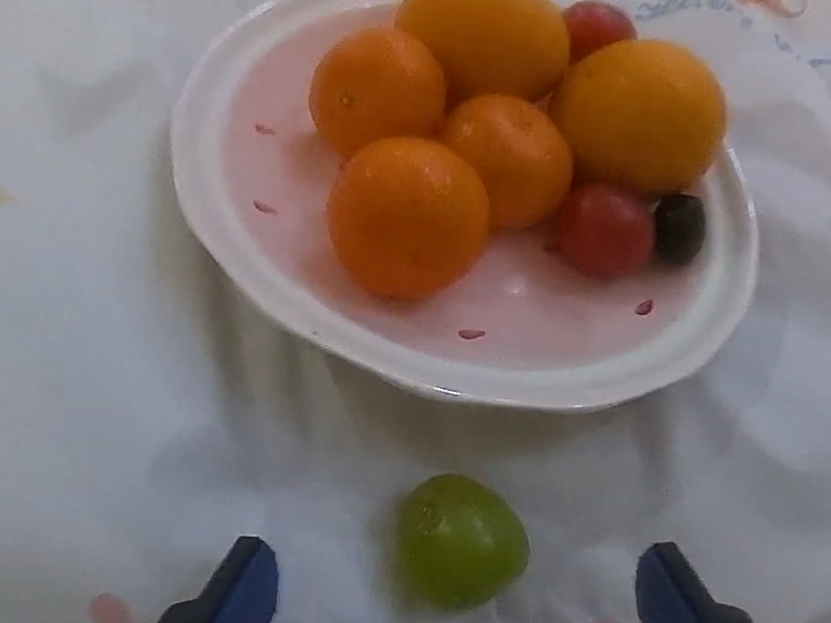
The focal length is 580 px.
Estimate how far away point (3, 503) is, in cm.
10.8
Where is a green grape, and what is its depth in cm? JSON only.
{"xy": [461, 543], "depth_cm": 12.8}
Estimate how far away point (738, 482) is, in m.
0.156
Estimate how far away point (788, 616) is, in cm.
13.9
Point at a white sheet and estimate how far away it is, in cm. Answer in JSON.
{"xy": [32, 407], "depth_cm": 11.7}
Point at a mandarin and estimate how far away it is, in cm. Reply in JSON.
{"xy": [406, 214], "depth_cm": 13.6}
